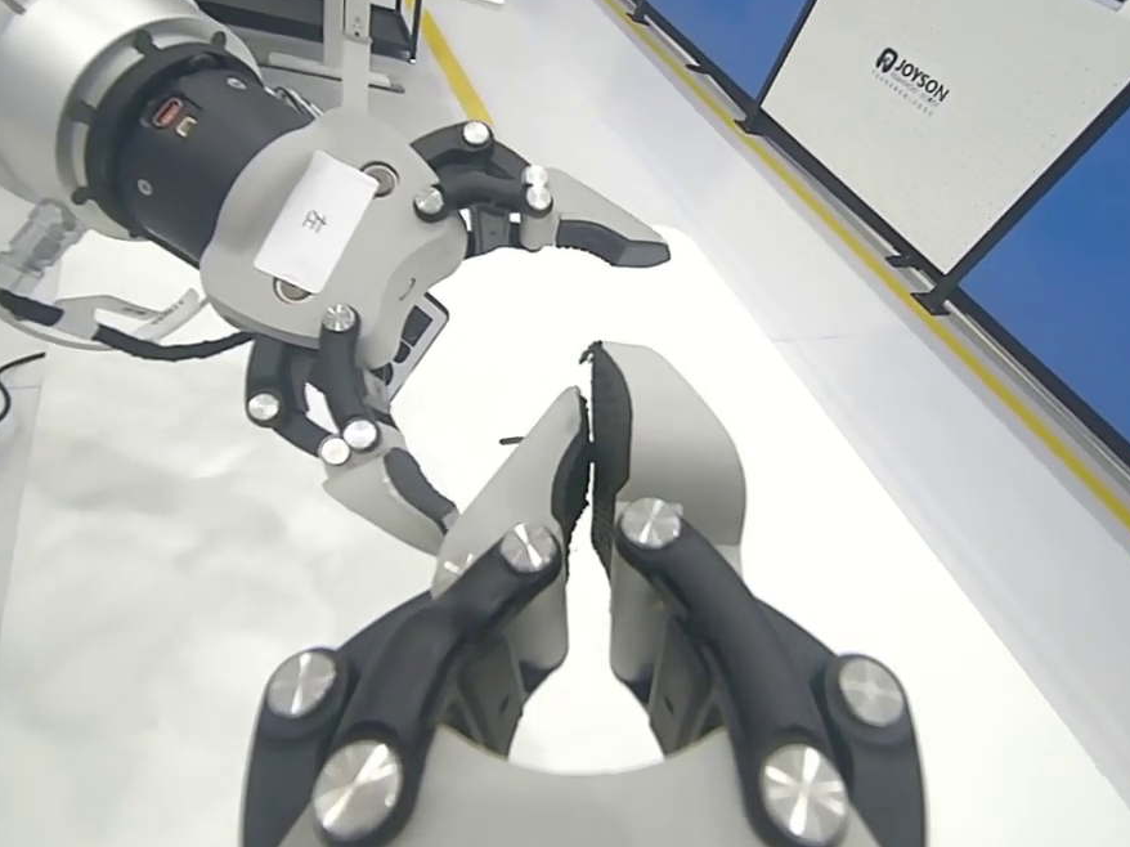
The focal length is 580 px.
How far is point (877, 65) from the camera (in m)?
2.343
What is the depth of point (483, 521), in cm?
8.5
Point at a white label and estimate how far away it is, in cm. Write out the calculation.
Pixel: (313, 229)
Opposite edges: (286, 280), (347, 165)
Size in pixels = √((347 - 286)² + (280 - 165)²) = 130 px
True size ≈ 4.3 cm
Distance = focal length × true size / size in pixels = 580 × 4.3 / 130 = 19.2 cm
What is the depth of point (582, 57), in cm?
269.5
